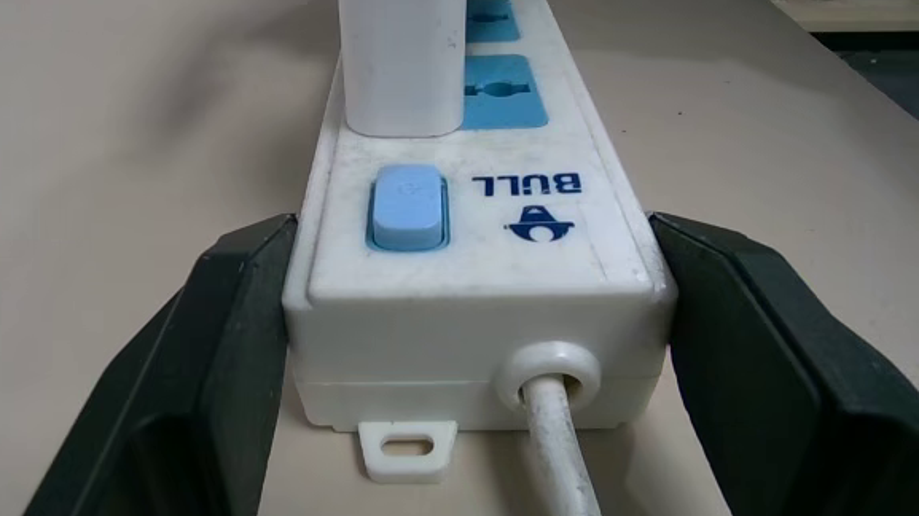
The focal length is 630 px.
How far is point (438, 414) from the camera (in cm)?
10.4
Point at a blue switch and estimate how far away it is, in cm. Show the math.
Location: (410, 206)
Edge pixels: (370, 208), (446, 208)
Size in pixels = 446 - 370 = 76 px
Physical size ≈ 1.2 cm
Depth = focal length × physical size / size in pixels = 630 × 1.2 / 76 = 9.9 cm
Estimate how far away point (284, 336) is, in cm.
9.3
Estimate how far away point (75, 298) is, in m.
0.13
